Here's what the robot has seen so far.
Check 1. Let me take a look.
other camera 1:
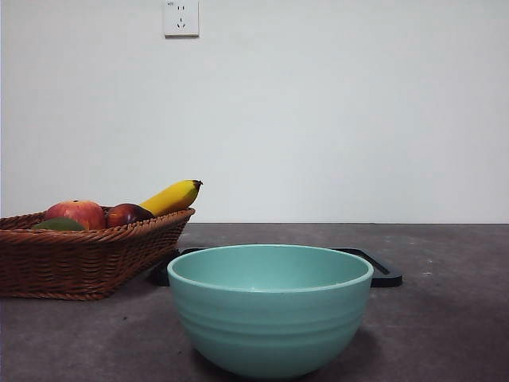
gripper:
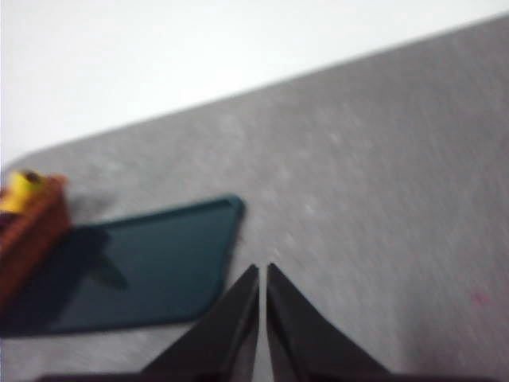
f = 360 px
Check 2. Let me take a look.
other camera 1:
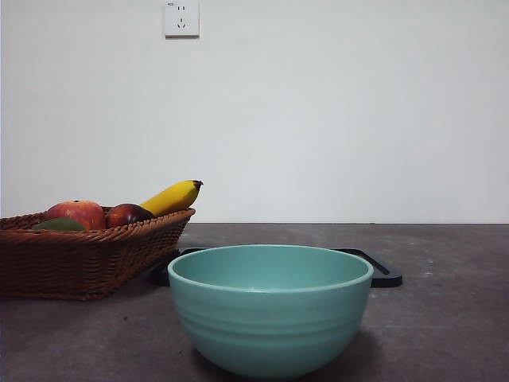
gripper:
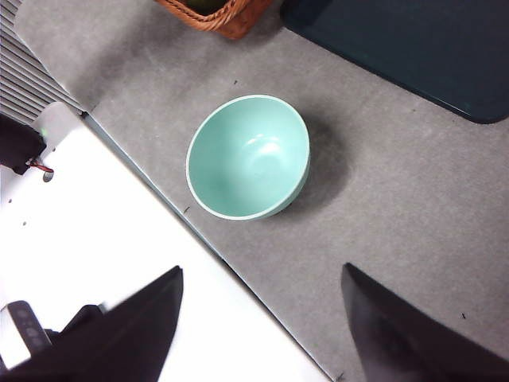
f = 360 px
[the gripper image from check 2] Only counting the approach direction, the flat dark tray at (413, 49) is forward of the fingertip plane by 26.7 cm.
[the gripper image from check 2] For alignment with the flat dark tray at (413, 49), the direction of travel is right.
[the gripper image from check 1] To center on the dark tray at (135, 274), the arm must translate left.
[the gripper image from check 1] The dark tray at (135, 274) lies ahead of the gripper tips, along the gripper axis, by 20.5 cm.
